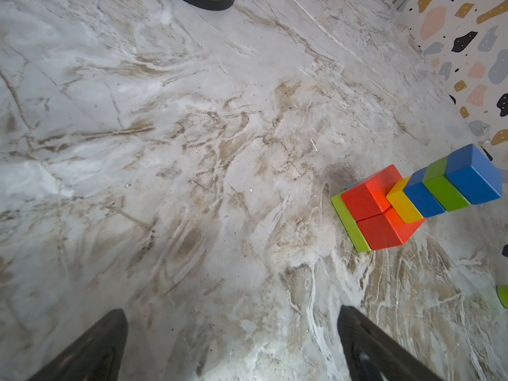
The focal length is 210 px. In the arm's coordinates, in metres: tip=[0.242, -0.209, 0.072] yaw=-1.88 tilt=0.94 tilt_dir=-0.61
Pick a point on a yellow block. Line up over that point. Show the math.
Yellow block: pixel (408, 212)
Going straight down, the gripper lands at: (197, 317)
Offset right in the picture ≈ 0.171 m
Offset up in the picture ≈ 0.076 m
Picture right, in the arm's axes = (cos(yaw), sin(yaw)) = (cos(-1.88), sin(-1.88)) = (-0.304, -0.953)
Picture up, in the arm's axes = (-sin(yaw), cos(yaw)) = (0.953, -0.304)
Move = offset right * picture right + offset up * picture up = 0.171 * (-0.304, -0.953) + 0.076 * (0.953, -0.304) = (0.020, -0.186) m
New position = tip + move = (0.242, -0.209) + (0.020, -0.186) = (0.262, -0.395) m
Length of the move = sqrt(0.020^2 + (-0.186)^2) = 0.187 m
Already lined up (within 0.02 m)? 0.187 >= 0.02, so no
